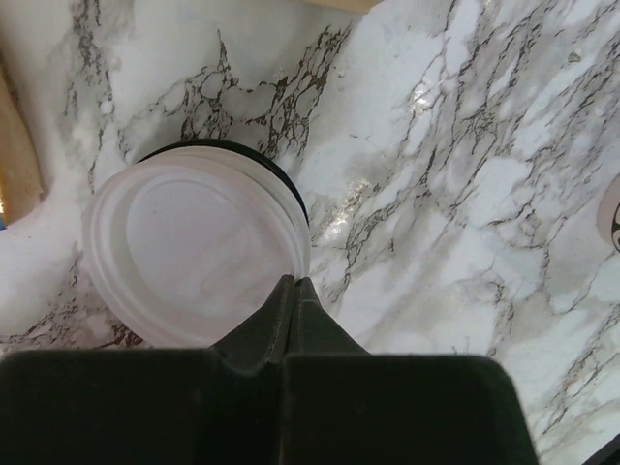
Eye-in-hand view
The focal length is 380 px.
I'd like to know which is nearer the camera: the spot at (241, 445) or the spot at (197, 113). The spot at (241, 445), I think.
Calculate the distance from the spot at (241, 445) to the spot at (197, 113). That's roughly 6.3 inches.
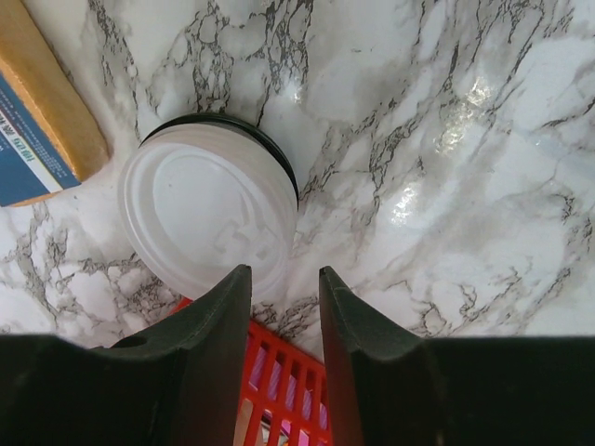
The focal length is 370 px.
I'd like to know which is nearer the camera: the spot at (62, 303) or the spot at (439, 52). The spot at (439, 52), I think.
Calculate the distance from the spot at (439, 52) to the spot at (62, 303). That's roughly 13.2 inches.
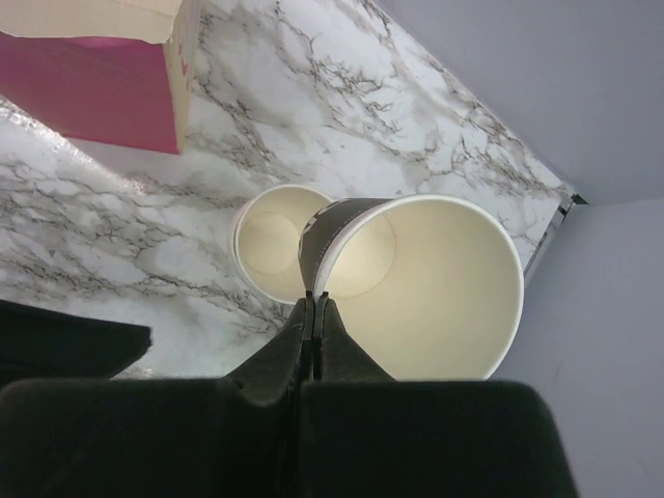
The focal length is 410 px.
I'd like to know which is nearer the camera: the spot at (618, 187) or the spot at (457, 354). The spot at (457, 354), I think.
Calculate the distance from the spot at (457, 119) to the spot at (642, 247). That's roughly 11.1 inches.
